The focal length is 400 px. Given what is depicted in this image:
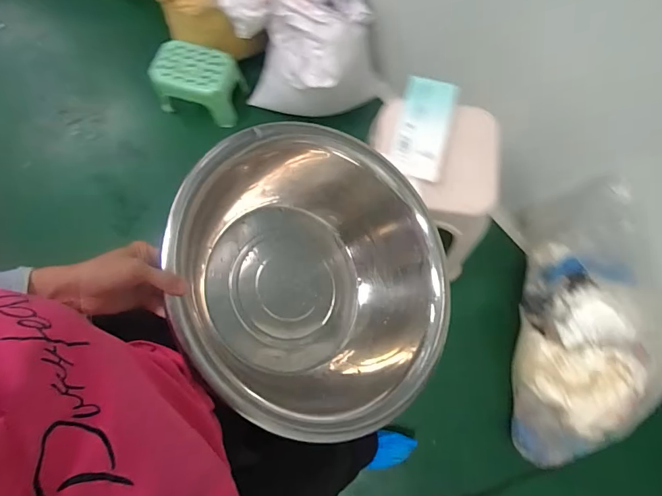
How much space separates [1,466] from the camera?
0.580 feet

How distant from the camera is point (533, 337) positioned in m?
1.106

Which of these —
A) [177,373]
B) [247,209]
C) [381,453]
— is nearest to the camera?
[177,373]

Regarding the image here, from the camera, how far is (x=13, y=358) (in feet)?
0.693

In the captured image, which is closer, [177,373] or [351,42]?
[177,373]

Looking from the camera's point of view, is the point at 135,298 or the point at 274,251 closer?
the point at 135,298

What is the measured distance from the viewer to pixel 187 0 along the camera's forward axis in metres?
1.229

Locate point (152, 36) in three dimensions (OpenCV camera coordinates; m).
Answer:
(-0.652, -0.771, 1.472)

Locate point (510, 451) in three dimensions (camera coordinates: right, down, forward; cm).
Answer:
(50.4, 57.1, 113.1)

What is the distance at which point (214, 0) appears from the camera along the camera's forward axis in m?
1.196

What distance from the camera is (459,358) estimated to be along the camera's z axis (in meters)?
1.345

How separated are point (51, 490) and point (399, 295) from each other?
0.541 m

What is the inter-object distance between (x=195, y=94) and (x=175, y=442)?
1264mm

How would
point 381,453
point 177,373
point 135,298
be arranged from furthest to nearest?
1. point 381,453
2. point 135,298
3. point 177,373

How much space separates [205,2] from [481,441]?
153.5 cm

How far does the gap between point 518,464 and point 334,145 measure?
1039 mm

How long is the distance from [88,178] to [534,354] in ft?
5.061

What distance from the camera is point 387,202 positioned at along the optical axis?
24.59 inches

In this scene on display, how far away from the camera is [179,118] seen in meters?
1.416

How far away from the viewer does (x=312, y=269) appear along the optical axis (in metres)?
0.683

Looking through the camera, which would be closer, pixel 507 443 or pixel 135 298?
pixel 135 298

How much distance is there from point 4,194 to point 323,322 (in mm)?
1341

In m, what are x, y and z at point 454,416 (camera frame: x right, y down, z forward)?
(0.381, 0.519, 1.243)
